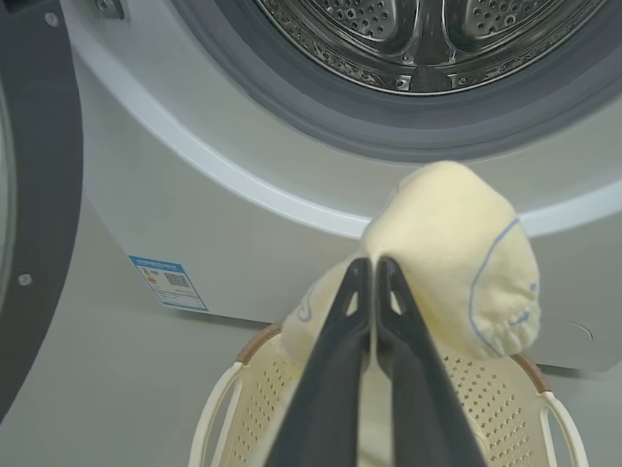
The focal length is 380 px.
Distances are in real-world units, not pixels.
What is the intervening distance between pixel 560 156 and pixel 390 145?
0.404 feet

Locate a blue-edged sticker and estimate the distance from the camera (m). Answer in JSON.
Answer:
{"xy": [169, 283], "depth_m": 0.485}

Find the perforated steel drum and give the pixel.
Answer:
[420, 8]

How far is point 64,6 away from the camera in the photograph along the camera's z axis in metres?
0.243

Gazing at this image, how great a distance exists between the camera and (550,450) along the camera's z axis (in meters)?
0.287

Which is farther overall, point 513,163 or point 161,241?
point 161,241

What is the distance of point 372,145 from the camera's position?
0.921 feet

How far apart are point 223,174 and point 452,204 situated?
0.246 metres

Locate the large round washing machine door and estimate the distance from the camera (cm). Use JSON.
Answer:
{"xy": [35, 177], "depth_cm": 22.8}

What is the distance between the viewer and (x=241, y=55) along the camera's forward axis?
0.831ft

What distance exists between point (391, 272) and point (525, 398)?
320mm

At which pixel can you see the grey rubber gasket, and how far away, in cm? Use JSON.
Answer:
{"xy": [314, 112], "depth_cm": 27.1}

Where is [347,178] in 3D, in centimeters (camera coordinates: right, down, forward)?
(3.1, -4.6, 31.4)

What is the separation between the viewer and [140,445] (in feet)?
1.479

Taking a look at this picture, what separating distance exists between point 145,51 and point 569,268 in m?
0.368

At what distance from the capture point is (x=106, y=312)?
1.866 ft

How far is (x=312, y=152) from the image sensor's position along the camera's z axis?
30.3 centimetres

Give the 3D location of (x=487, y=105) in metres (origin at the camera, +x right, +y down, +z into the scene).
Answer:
(0.123, -0.089, 0.244)

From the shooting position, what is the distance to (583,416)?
411mm

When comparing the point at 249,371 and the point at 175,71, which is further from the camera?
the point at 249,371

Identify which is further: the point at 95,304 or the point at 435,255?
the point at 95,304
